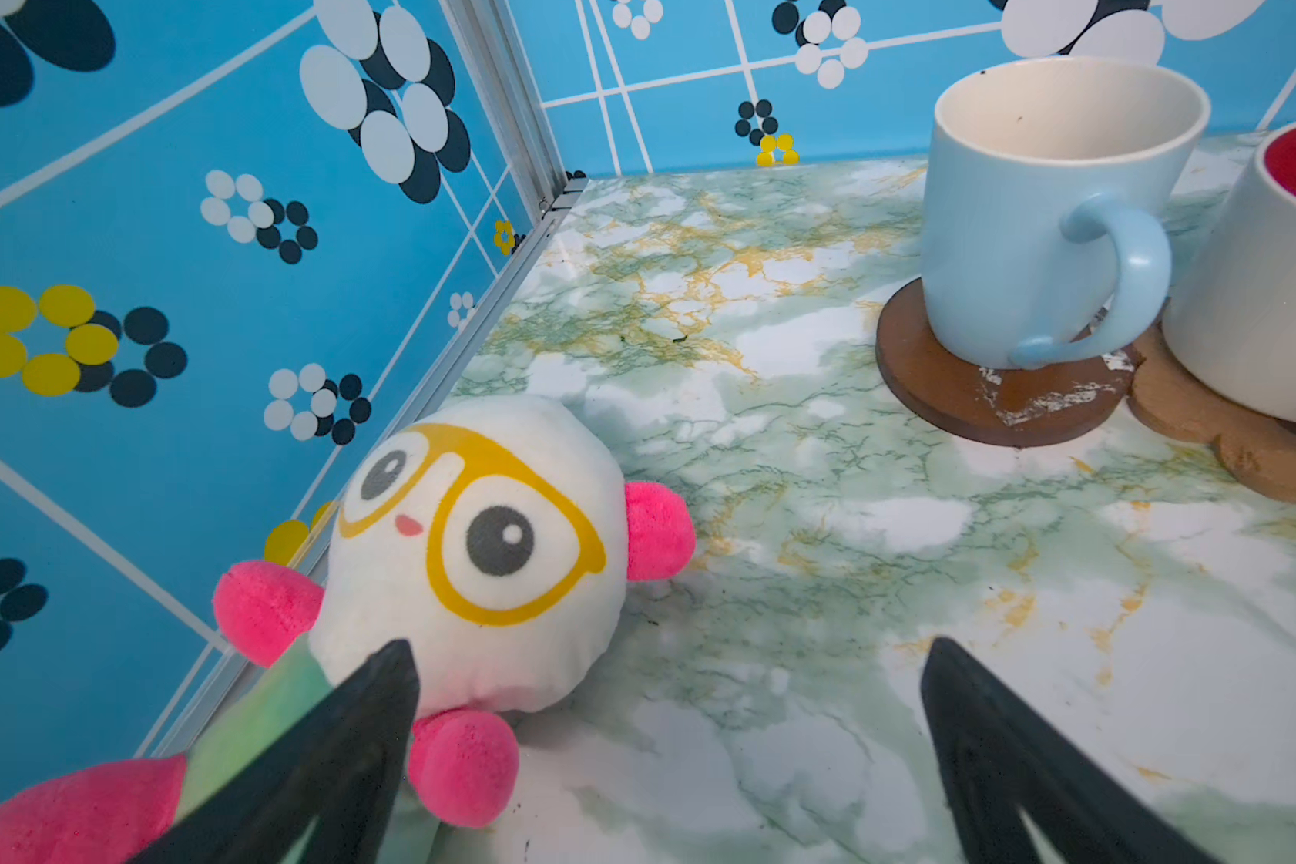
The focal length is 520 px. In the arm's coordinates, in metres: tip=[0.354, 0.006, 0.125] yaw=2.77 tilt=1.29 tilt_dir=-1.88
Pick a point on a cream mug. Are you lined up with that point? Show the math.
Cream mug: at (1267, 319)
Spot straight below the gripper: (729, 804)
Offset right in the image ≈ 0.217 m
Offset up in the image ≈ 0.117 m
Image right, in the arm's axes = (cos(yaw), sin(yaw)) = (cos(2.77), sin(2.77)) = (-0.932, 0.363)
Image up, in the arm's axes = (-sin(yaw), cos(yaw)) = (-0.363, -0.932)
Move = offset right × image right + offset up × image up = 0.217 × (-0.932, 0.363) + 0.117 × (-0.363, -0.932) = (-0.245, -0.030) m
New position = tip + move = (0.354, 0.006) + (-0.245, -0.030) = (0.109, -0.024) m
Length of the move = √((-0.245)² + (-0.030)²) = 0.247 m
Lined up (within 0.02 m)? 0.247 ≥ 0.02, so no
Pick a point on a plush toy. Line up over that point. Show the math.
Plush toy: at (491, 541)
Spot straight below the gripper: (729, 804)
Offset right in the image ≈ -0.064 m
Offset up in the image ≈ 0.054 m
Image right, in the arm's axes = (cos(yaw), sin(yaw)) = (cos(2.77), sin(2.77)) = (-0.932, 0.363)
Image up, in the arm's axes = (-sin(yaw), cos(yaw)) = (-0.363, -0.932)
Move = offset right × image right + offset up × image up = -0.064 × (-0.932, 0.363) + 0.054 × (-0.363, -0.932) = (0.040, -0.074) m
New position = tip + move = (0.354, 0.006) + (0.040, -0.074) = (0.394, -0.068) m
Length of the move = √(0.040² + (-0.074)²) = 0.084 m
Lined up before the move (within 0.02 m)? 0.084 ≥ 0.02, so no
